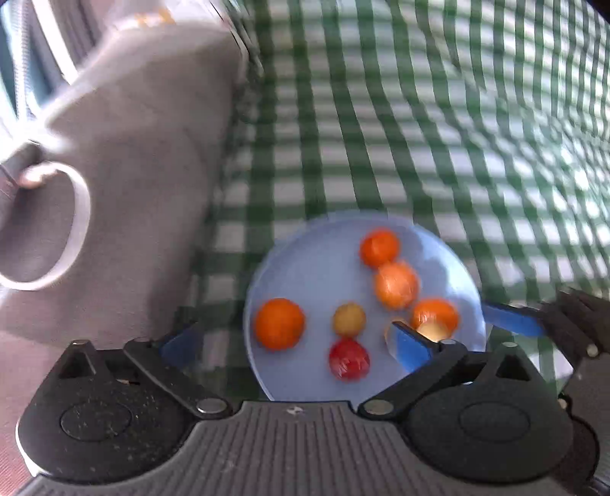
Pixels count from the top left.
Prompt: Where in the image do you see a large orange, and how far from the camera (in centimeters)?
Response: (280, 324), 19 cm

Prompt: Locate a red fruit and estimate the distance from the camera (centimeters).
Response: (349, 359), 18 cm

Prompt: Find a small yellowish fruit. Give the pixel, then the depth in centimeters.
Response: (349, 320), 20 cm

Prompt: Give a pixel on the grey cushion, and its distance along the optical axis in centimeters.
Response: (133, 171), 16 cm

